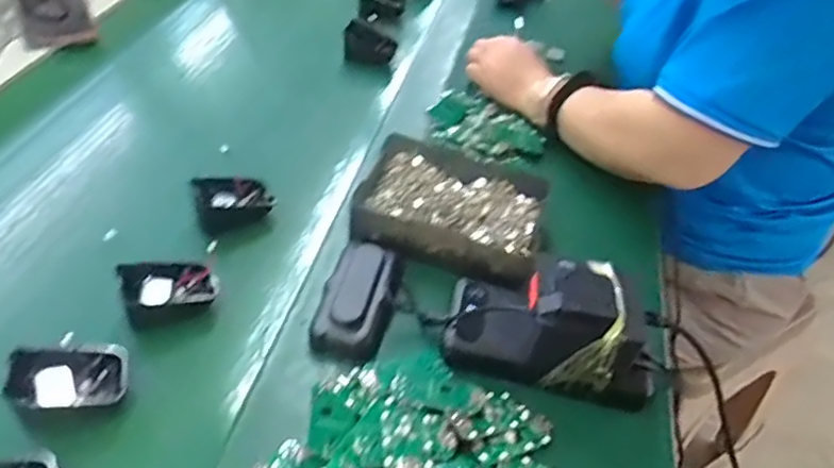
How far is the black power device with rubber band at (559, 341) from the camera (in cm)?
47.1
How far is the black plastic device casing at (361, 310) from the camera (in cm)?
50.8
